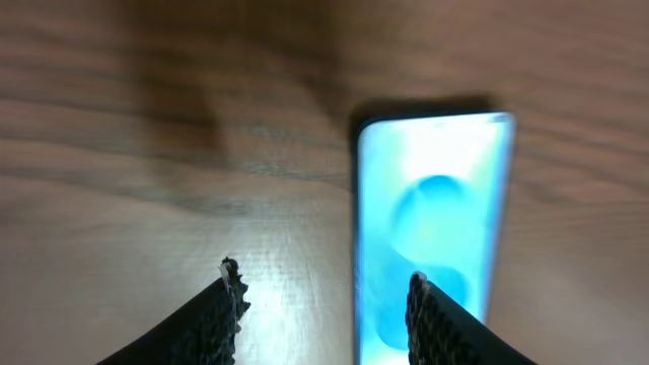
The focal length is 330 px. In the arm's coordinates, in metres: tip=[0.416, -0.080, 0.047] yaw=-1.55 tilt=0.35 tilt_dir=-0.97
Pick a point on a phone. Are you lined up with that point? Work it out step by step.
Phone: at (433, 158)
Where the gripper would land: (288, 227)
Offset right in the picture ≈ 0.064 m
Offset up in the picture ≈ 0.031 m
Picture right, in the arm's axes = (cos(yaw), sin(yaw)) = (cos(-1.55), sin(-1.55)) = (0.021, -1.000)
Picture up, in the arm's axes = (-sin(yaw), cos(yaw)) = (1.000, 0.021)
Move = offset right × picture right + offset up × picture up = 0.064 × (0.021, -1.000) + 0.031 × (1.000, 0.021) = (0.032, -0.063) m
New position = tip + move = (0.416, -0.080) + (0.032, -0.063) = (0.448, -0.143) m
Length of the move = √(0.032² + (-0.063)²) = 0.071 m
Lined up (within 0.02 m)? 0.071 ≥ 0.02, so no
